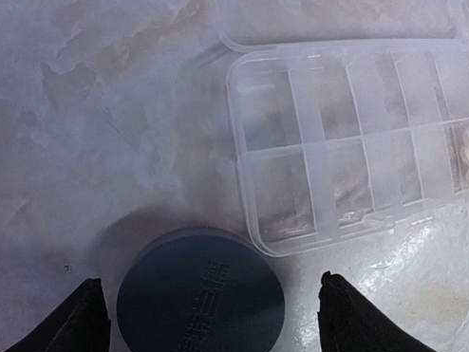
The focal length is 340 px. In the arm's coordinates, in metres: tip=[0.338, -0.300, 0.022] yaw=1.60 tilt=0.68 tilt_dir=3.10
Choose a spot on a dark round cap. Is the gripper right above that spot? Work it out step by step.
Dark round cap: pixel (200, 295)
Spot straight below the gripper: (212, 295)
Offset right in the image ≈ -0.004 m
Offset up in the image ≈ 0.001 m
Image right, in the arm's axes = (cos(yaw), sin(yaw)) = (cos(1.60), sin(1.60)) = (-0.029, 1.000)
Image up, in the arm's axes = (-sin(yaw), cos(yaw)) = (-1.000, -0.029)
Move = offset right × image right + offset up × image up = -0.004 × (-0.029, 1.000) + 0.001 × (-1.000, -0.029) = (-0.001, -0.004) m
New position = tip + move = (0.338, -0.300) + (-0.001, -0.004) = (0.337, -0.304) m
Distance to move = √((-0.001)² + (-0.004)²) = 0.004 m
Lined up (within 0.02 m)? 0.004 < 0.02, so yes
